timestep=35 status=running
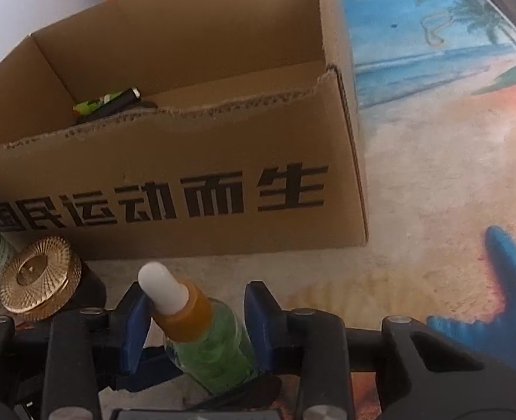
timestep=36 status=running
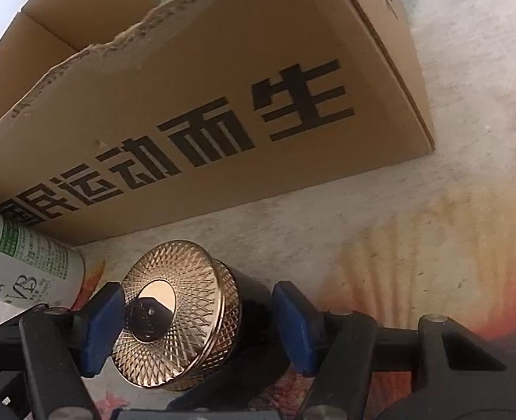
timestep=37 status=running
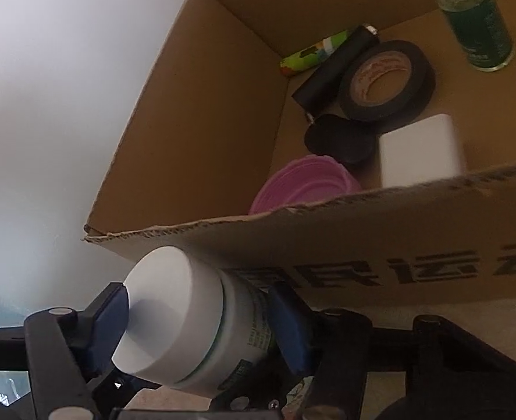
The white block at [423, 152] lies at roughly 208 mm from the camera.
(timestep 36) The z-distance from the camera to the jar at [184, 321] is 127 mm.
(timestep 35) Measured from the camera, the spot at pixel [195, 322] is 130 mm away.
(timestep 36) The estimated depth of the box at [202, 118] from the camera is 146 mm.
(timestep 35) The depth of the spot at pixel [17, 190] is 229 mm.
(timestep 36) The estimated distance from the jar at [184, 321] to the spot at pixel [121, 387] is 106 mm.
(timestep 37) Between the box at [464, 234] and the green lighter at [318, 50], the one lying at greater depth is the green lighter.
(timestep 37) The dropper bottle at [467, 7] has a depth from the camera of 188 mm.
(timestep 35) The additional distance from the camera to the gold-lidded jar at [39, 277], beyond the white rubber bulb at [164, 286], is 102 mm.
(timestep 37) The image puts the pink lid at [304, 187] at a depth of 267 mm.
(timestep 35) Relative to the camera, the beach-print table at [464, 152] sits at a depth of 254 mm.
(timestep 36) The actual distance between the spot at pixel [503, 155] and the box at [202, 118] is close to 110 mm.
